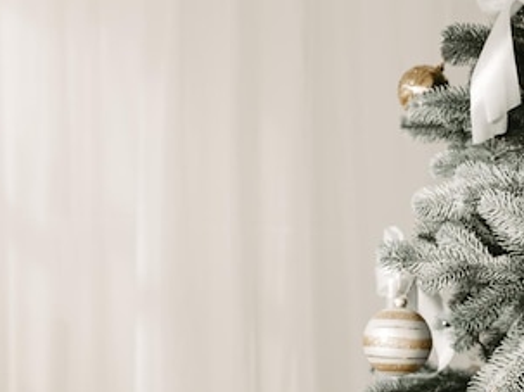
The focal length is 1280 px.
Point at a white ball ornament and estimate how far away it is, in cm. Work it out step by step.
Pixel: (396, 341)
Opposite edges: (388, 373), (405, 301)
Size in pixels = √((405 − 388)² + (373 − 301)²) = 74 px
True size ≈ 9.6 cm
Depth = focal length × true size ÷ size in pixels = 1280 × 9.6 ÷ 74 = 166.1 cm
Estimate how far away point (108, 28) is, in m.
2.61
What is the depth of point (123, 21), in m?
2.59
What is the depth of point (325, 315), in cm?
246.0
